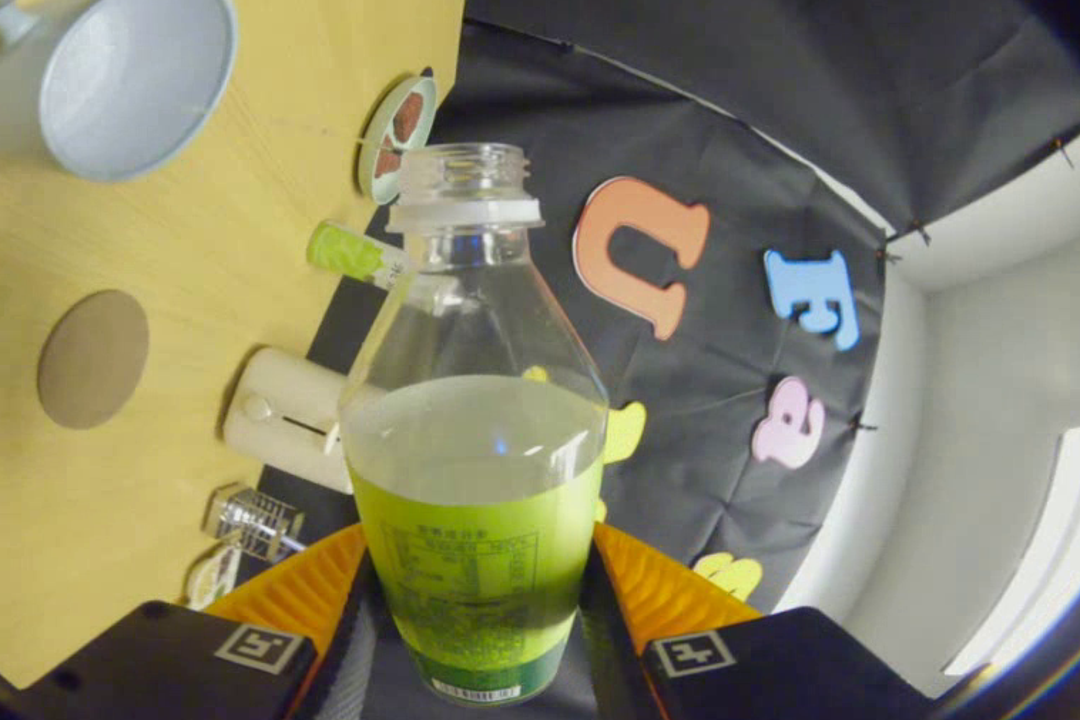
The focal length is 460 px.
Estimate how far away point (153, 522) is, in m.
0.369
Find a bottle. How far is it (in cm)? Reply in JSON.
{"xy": [473, 407], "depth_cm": 9.0}
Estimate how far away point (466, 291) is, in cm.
9.7
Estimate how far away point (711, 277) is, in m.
0.873
